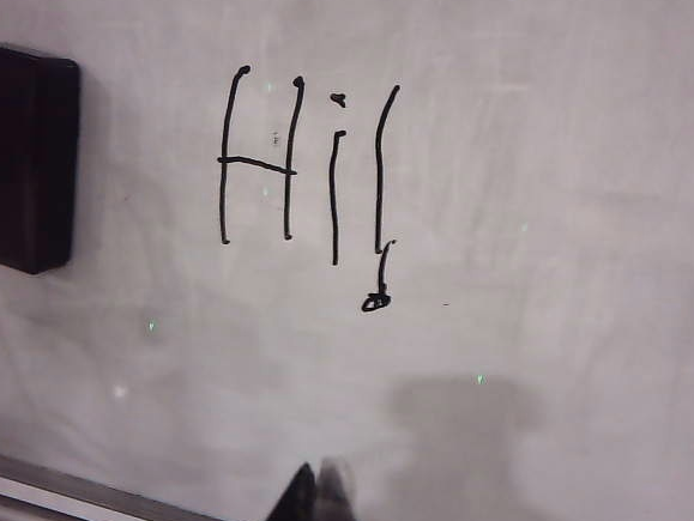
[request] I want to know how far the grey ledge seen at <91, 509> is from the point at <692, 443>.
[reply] 40 cm
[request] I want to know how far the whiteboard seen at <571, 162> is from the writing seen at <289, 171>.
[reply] 14 cm
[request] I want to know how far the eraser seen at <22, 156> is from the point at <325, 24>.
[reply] 18 cm
